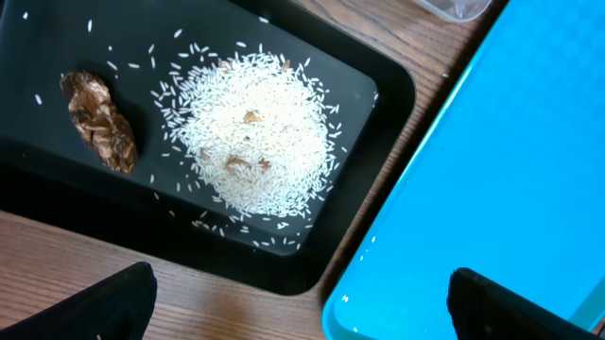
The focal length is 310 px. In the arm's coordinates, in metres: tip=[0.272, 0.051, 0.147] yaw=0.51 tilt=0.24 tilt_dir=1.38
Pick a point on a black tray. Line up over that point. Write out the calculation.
Black tray: at (61, 190)
Going straight down, the gripper lands at: (273, 162)
Offset right in the picture ~ -0.152 m
Offset up in the picture ~ -0.016 m
Picture right, in the arm's axes = (cos(yaw), sin(yaw)) = (cos(0.51), sin(0.51)) = (0.873, 0.488)
Picture up, in the arm's axes = (-sin(yaw), cos(yaw)) = (-0.488, 0.873)
Move = offset right * picture right + offset up * picture up = -0.152 * (0.873, 0.488) + (-0.016) * (-0.488, 0.873) = (-0.125, -0.088) m
Target = tip + move = (0.272, 0.051) + (-0.125, -0.088) = (0.147, -0.037) m
Distance to move = sqrt((-0.125)**2 + (-0.088)**2) = 0.153 m
Lined up to begin with (within 0.02 m)? 0.153 >= 0.02, so no
